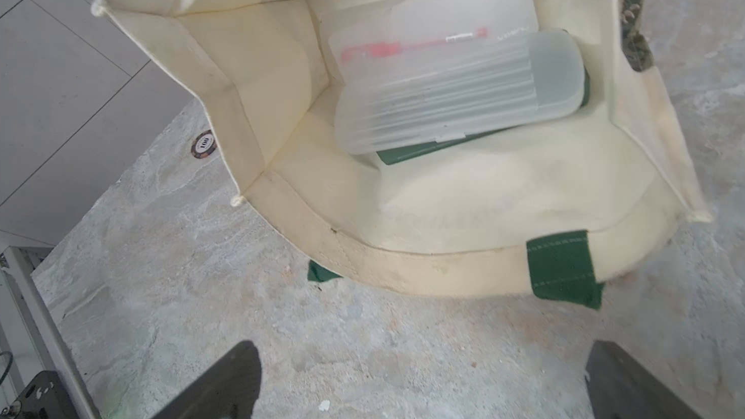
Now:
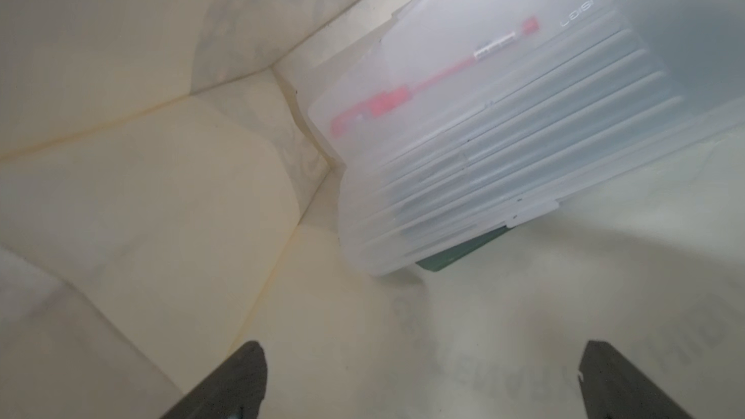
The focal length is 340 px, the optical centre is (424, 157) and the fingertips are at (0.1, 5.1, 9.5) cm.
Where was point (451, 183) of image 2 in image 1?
[411, 110]
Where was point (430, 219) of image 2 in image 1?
[393, 127]
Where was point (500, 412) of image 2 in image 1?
[407, 232]
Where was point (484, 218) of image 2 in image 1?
[424, 133]
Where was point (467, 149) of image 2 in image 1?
[425, 93]
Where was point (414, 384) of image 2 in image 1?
[364, 211]
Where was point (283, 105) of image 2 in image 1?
[311, 28]
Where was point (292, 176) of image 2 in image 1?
[311, 78]
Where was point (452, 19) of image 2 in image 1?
[438, 12]
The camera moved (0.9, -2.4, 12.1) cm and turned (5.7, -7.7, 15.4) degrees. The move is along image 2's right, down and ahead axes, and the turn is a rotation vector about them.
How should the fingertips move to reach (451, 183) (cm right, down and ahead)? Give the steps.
Match in image 1: (411, 110)
Lens distortion: small, but non-square pixels can throw off triangulation
Depth ≈ 17.8 cm
Right of the camera = (x - centre x) * depth / focal length = (451 - 424) * 17.8 / 340 = 1.4 cm
Down from the camera = (y - centre y) * depth / focal length = (183 - 157) * 17.8 / 340 = 1.4 cm
From the fingertips = (right, down, depth) - fingertips = (1.4, 1.4, 17.8) - (0.1, 5.1, 9.5) = (1.3, -3.7, 8.3) cm
Is that point where the fingertips would close? no
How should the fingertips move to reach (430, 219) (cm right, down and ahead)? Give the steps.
Match in image 1: (393, 127)
Lens distortion: small, but non-square pixels can throw off triangulation
Depth ≈ 17.9 cm
Right of the camera ≈ 0.3 cm
Down from the camera ≈ 3.1 cm
From the fingertips = (right, down, depth) - fingertips = (0.3, 3.1, 17.9) - (0.1, 5.1, 9.5) = (0.2, -2.0, 8.4) cm
Is that point where the fingertips would close? no
